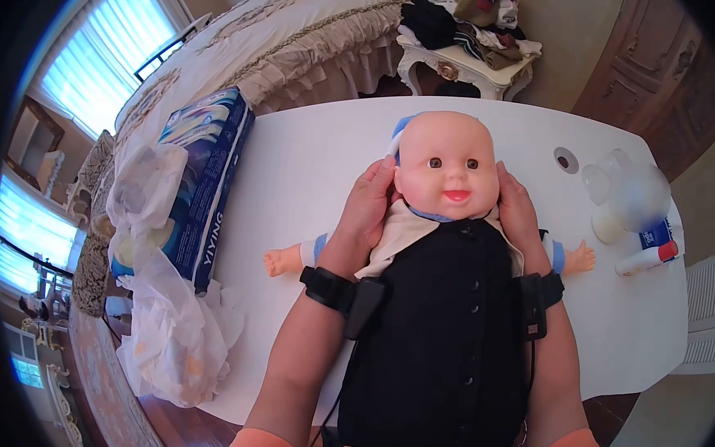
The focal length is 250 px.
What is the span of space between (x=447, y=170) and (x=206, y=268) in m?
0.34

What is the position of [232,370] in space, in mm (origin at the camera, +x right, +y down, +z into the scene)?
(-193, 212, 293)

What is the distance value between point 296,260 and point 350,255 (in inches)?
3.19

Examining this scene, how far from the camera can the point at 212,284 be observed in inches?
12.69

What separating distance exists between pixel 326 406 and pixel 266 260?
0.694 feet

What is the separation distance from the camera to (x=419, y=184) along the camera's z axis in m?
0.23

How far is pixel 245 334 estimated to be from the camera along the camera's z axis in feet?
1.01

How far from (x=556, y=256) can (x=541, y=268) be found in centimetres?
5.3

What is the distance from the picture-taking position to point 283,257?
31.3 cm

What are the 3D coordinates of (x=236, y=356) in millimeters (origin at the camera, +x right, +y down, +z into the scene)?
(-182, 189, 298)

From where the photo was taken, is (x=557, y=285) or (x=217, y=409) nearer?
(x=557, y=285)

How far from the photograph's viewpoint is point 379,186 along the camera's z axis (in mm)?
275

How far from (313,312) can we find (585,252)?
0.37m

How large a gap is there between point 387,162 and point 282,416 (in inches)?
11.47

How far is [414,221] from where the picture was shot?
25.8 centimetres

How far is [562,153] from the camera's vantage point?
1.118ft

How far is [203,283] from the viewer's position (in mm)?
308

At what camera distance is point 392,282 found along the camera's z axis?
0.25 meters

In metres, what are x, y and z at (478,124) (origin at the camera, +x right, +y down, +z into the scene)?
(0.121, -0.104, 0.222)
